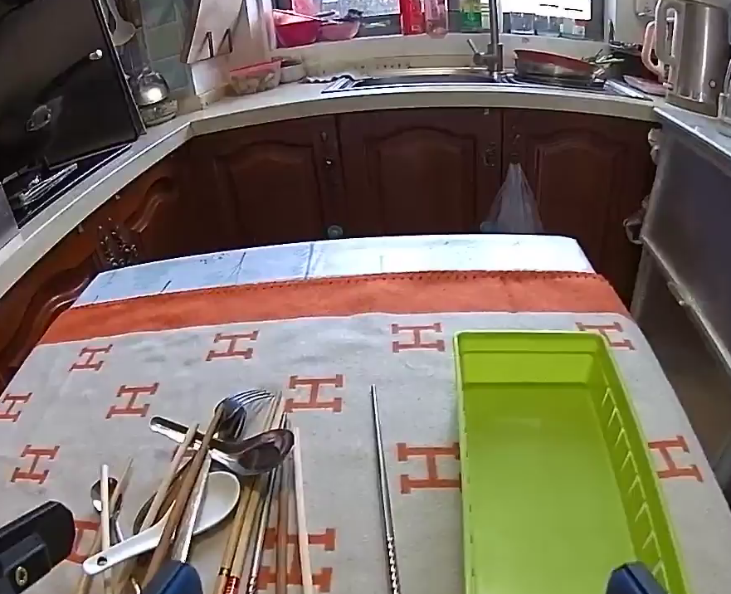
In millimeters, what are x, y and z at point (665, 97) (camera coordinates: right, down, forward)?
(773, -595, 1134)

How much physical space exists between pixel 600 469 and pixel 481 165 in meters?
0.94

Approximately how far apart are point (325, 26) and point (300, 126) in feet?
2.08

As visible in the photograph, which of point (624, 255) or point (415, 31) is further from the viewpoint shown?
point (415, 31)

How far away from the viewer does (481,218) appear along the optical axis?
3.958ft

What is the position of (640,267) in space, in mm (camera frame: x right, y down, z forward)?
(699, -108, 1175)

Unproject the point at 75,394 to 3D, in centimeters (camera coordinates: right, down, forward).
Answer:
(-29.6, 8.1, 44.9)

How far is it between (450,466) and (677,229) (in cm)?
89.9

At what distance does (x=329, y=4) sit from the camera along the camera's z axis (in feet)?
5.00

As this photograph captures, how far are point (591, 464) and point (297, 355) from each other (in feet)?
0.87

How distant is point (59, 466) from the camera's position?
366mm

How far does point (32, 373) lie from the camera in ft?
1.61

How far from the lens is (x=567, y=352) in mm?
371

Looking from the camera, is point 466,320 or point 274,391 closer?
point 274,391

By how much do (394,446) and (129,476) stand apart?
21.0 cm

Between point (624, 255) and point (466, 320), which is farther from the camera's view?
point (624, 255)

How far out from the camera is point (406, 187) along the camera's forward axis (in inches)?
46.73

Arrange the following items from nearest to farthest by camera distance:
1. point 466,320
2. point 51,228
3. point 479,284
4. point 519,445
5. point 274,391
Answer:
point 519,445
point 274,391
point 466,320
point 479,284
point 51,228

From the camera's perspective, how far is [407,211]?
121.8 cm

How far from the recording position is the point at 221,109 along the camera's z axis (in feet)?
3.94

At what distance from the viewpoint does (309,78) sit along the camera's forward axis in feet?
4.86

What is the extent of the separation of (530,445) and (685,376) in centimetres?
79.6

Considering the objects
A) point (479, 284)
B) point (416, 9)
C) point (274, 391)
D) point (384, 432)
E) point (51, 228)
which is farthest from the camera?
point (416, 9)
